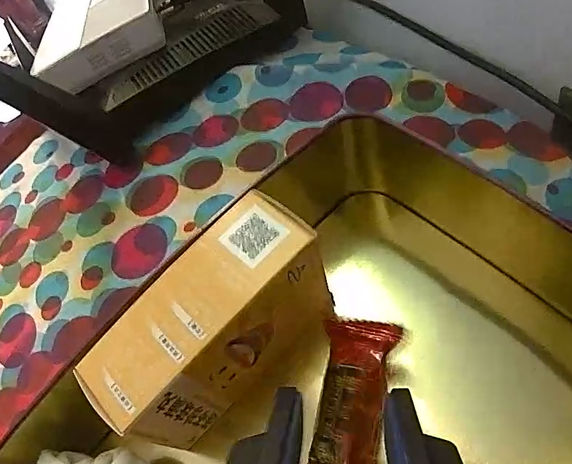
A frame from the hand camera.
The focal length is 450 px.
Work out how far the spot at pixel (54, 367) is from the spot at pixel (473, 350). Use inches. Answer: I'd say 7.6 inches.
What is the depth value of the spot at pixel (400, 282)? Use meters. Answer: Maybe 0.177 meters.
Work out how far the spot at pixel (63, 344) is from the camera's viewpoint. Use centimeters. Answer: Roughly 20.3 centimeters.
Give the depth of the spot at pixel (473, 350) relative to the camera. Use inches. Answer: Around 6.1 inches.
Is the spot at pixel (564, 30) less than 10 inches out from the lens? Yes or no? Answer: yes
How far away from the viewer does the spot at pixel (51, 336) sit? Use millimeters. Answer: 208 millimeters, roughly.
